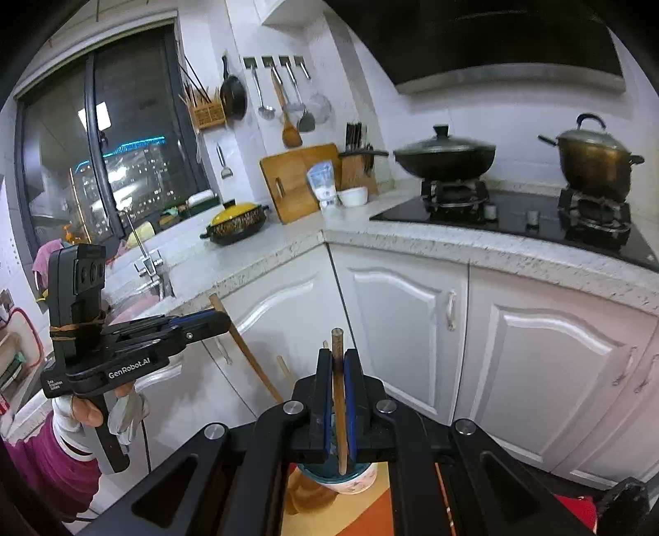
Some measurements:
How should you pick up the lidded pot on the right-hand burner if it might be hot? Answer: By its side handles, keeping it level.
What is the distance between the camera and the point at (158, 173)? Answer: Around 939 millimetres.
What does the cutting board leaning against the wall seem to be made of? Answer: It seems to be made of wood.
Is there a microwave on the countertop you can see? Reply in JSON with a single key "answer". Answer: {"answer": "no"}
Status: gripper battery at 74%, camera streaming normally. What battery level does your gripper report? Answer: 74%
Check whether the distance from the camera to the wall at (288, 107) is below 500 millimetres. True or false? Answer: False.
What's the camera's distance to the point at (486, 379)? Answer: Around 549 millimetres.
